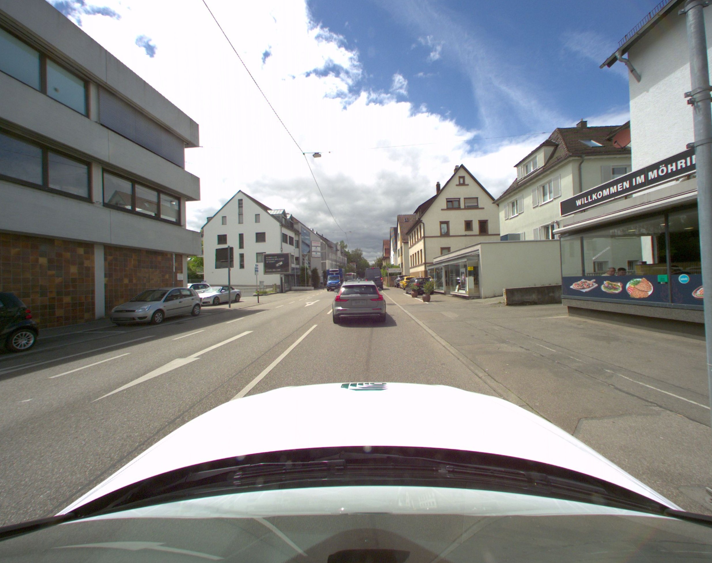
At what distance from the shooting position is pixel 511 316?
9544mm

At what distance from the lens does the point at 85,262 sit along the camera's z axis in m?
12.3

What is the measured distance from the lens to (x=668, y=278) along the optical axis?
5.82 meters

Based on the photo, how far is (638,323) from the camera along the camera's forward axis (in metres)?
6.64

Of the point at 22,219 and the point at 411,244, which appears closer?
the point at 22,219

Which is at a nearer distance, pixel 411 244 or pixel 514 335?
pixel 514 335

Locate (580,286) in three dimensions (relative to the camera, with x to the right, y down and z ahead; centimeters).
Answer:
(666, 13, 819)

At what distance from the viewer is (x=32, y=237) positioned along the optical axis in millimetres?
10454

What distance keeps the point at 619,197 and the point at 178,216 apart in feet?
68.8

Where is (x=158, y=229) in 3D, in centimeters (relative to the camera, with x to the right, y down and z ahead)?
(-1076, -280, 1533)

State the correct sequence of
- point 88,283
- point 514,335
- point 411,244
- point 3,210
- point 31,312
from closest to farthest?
point 514,335 < point 31,312 < point 3,210 < point 88,283 < point 411,244

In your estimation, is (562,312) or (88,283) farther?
(88,283)

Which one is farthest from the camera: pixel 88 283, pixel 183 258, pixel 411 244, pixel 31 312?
pixel 411 244

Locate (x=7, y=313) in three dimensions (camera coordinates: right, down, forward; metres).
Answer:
(-8.54, 0.76, 6.99)

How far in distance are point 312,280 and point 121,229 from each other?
3953 centimetres

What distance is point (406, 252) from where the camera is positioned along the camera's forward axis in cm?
4650

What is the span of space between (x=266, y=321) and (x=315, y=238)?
4705 centimetres

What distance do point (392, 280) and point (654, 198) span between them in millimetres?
35167

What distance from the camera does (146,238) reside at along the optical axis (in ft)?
47.6

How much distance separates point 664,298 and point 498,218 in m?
27.0

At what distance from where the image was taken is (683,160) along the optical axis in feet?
5.95

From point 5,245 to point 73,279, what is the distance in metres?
2.39

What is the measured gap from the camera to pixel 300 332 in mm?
8164
